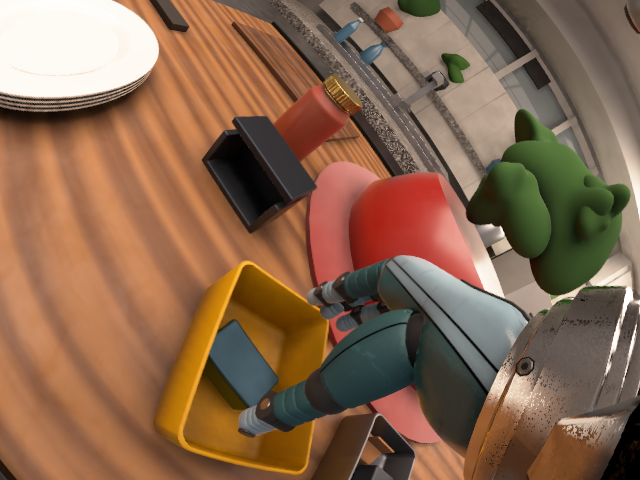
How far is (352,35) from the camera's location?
1.98 m

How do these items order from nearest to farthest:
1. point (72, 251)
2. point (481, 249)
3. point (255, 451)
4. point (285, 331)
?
point (72, 251), point (255, 451), point (285, 331), point (481, 249)

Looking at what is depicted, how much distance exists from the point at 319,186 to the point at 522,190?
29.8cm

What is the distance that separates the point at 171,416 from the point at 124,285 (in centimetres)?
10.0

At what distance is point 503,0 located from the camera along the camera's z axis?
1352mm

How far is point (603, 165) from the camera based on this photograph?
1.46 m

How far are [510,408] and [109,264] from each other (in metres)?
0.23

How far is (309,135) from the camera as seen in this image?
0.34 meters

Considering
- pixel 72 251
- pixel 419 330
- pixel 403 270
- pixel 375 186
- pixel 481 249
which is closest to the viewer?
pixel 419 330

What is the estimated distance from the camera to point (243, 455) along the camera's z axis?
0.523 feet

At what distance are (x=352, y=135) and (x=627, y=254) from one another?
311.6 cm

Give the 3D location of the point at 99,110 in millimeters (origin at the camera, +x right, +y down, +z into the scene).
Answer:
(-219, -129, 191)

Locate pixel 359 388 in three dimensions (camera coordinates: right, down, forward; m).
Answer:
(0.012, 0.045, 0.075)

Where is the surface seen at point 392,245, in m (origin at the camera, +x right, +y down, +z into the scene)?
(0.094, 0.007, 0.349)

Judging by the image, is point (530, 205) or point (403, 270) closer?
point (403, 270)

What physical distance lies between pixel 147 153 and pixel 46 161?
10.2cm

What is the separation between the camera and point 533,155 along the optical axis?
31.6 cm

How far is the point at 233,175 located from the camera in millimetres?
291

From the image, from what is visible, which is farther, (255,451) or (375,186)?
(375,186)

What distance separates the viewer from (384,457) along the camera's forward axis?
0.26 metres

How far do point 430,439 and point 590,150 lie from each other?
9.198 ft

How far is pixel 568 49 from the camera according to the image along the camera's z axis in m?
1.05

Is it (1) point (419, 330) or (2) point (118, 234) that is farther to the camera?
(2) point (118, 234)
